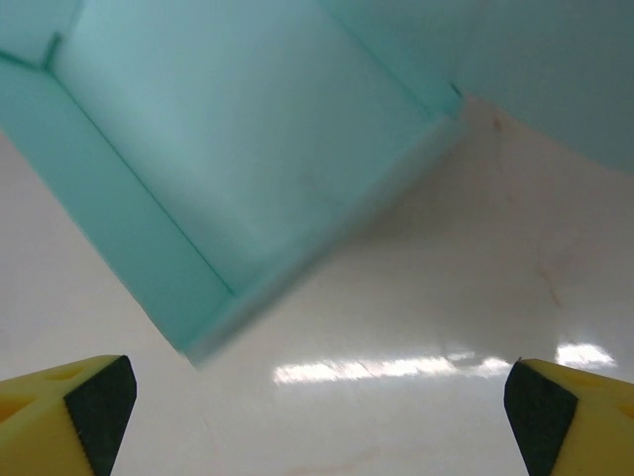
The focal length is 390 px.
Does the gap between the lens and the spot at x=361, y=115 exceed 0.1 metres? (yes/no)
yes
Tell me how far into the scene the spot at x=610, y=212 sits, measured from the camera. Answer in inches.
approx. 4.4 inches
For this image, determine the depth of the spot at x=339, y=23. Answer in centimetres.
approx. 12.9 centimetres
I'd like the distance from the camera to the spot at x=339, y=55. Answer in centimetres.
approx. 13.0 centimetres
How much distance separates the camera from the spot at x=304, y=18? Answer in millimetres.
approx. 132 millimetres
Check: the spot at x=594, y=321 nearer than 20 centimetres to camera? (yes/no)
yes
